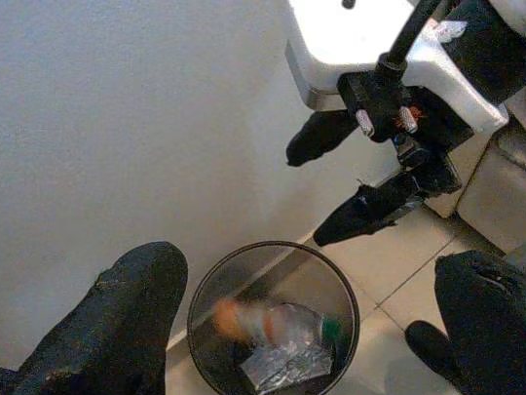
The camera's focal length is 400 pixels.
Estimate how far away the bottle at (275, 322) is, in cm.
76.9
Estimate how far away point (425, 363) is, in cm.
75.4
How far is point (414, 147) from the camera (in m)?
0.176
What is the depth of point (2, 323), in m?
0.448
